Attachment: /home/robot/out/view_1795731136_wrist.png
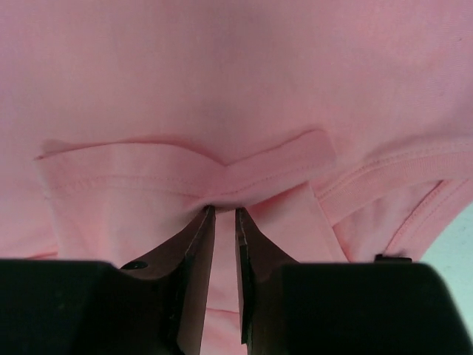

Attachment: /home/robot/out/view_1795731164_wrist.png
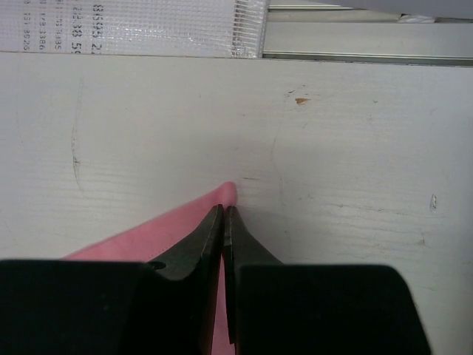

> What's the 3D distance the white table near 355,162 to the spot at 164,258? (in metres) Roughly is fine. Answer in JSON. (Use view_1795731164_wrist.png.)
{"result_m": 0.11}
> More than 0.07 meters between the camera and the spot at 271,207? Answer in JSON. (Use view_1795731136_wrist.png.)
{"result": true}
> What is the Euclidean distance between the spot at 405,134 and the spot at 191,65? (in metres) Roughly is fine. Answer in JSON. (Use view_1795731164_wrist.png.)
{"result_m": 0.12}
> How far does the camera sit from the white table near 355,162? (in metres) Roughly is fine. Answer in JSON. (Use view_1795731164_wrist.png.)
{"result_m": 0.14}
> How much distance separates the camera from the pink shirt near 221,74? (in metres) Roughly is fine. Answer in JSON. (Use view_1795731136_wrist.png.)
{"result_m": 0.13}
